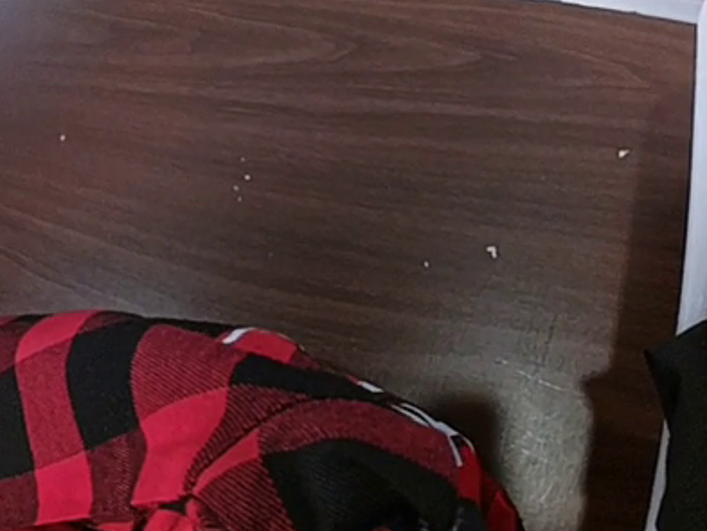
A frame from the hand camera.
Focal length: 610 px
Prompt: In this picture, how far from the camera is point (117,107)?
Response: Maybe 0.364 m.

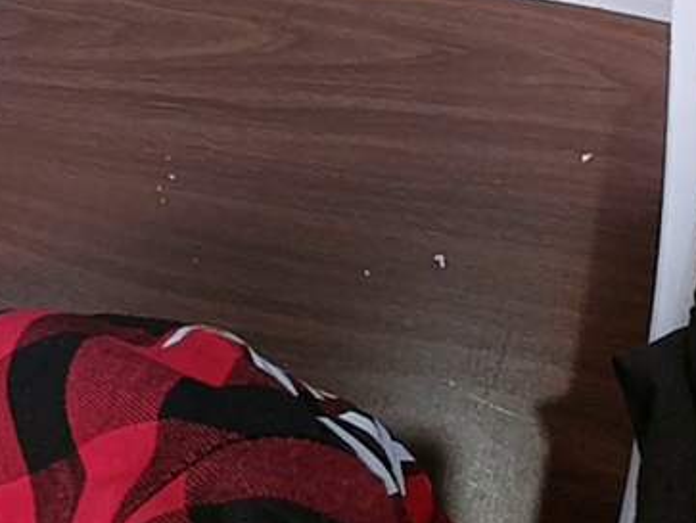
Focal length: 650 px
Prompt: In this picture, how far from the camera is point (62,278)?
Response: Maybe 0.300 m.

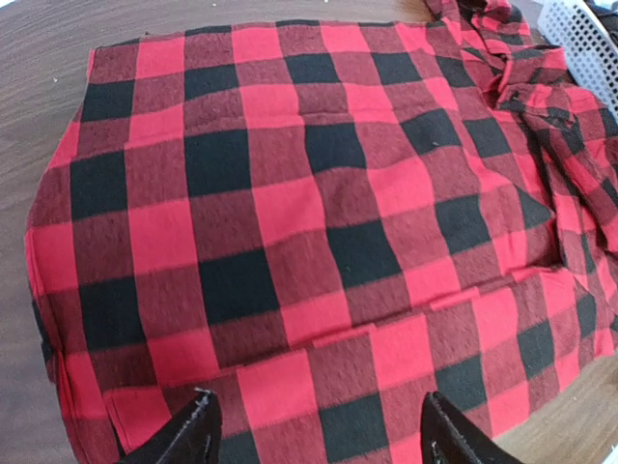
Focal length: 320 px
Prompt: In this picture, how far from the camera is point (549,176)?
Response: Maybe 0.247 m.

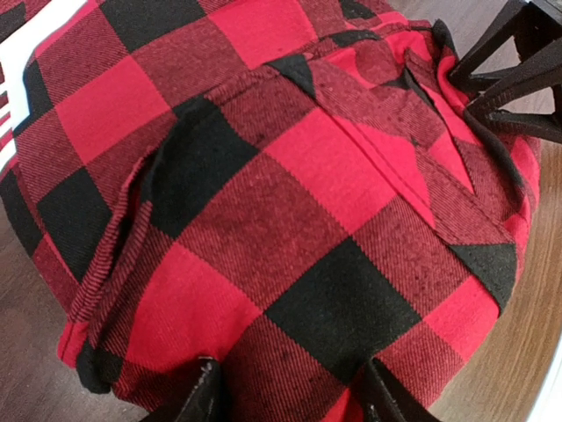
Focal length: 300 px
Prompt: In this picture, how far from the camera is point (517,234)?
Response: Maybe 0.103 m.

